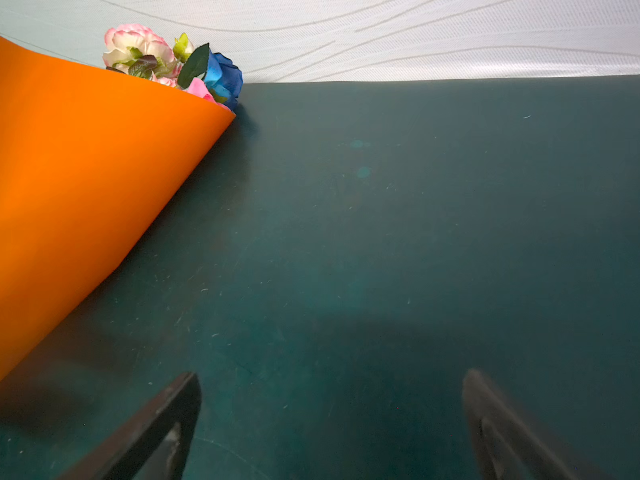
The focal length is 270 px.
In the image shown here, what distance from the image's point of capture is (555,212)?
211mm

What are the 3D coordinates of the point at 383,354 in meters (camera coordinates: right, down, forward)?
(0.039, 0.066, 0.168)

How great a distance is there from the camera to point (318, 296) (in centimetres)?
19.6

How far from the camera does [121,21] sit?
1.319 feet

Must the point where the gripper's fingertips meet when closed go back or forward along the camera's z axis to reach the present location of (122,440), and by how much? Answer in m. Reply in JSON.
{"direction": "back", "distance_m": 0.029}

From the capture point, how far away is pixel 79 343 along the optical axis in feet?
0.641

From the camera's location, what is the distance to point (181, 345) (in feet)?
0.612

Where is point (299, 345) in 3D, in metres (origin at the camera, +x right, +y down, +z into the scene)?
(-0.013, 0.064, 0.177)

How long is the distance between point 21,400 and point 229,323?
0.443 ft

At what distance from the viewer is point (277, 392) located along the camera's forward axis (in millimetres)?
163

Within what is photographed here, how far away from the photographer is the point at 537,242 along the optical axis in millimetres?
198

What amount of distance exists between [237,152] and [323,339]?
226 mm

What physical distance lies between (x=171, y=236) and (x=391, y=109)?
0.279 meters

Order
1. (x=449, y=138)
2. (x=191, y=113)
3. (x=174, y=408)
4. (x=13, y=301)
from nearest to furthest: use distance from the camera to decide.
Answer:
(x=174, y=408), (x=13, y=301), (x=191, y=113), (x=449, y=138)

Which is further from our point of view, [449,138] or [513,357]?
[449,138]

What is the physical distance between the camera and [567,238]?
0.646 feet

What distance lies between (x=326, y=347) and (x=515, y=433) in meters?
0.116

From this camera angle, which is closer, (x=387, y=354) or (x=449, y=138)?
(x=387, y=354)

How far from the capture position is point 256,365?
174 millimetres

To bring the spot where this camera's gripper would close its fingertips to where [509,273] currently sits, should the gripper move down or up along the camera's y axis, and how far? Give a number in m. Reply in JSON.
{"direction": "up", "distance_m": 0.026}

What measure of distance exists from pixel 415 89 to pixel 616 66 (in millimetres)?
220

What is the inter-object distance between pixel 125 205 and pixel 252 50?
0.299m

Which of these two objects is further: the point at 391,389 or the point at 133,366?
the point at 133,366

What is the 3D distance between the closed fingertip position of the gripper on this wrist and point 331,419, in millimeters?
73

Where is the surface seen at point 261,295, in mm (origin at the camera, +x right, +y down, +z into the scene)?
(-43, 38, 201)

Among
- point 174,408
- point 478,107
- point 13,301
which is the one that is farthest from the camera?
point 478,107

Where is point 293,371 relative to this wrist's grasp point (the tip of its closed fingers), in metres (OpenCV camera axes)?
(-0.017, 0.028, 0.073)
